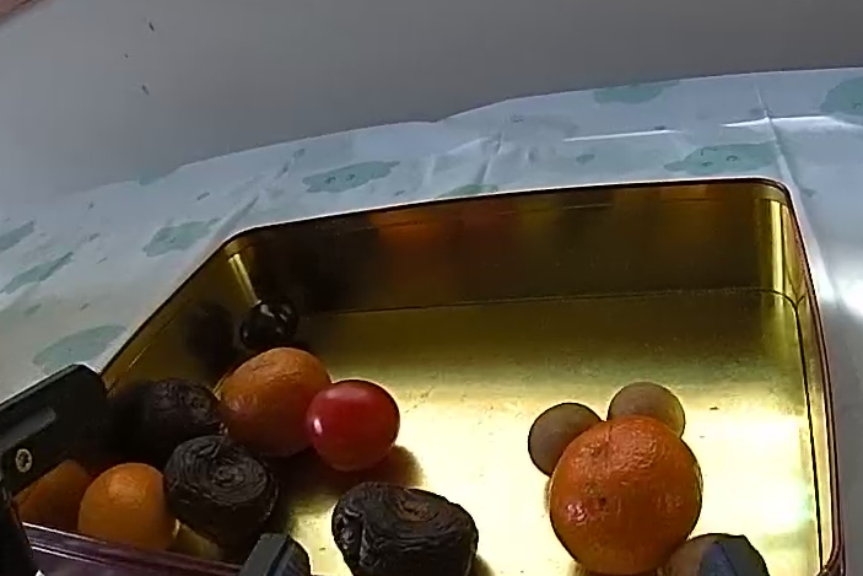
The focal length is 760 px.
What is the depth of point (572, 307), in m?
0.299
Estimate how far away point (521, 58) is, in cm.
62.4
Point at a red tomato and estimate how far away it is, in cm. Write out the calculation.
Pixel: (352, 419)
Opposite edges: (306, 425), (398, 425)
Span in pixels = 398 - 306 = 92 px
Physical span ≈ 3.0 cm
Distance = focal length * physical span / span in pixels = 760 * 3.0 / 92 = 24.8 cm
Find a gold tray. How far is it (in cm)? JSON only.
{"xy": [489, 308], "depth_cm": 31.2}
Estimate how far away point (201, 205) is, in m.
0.515
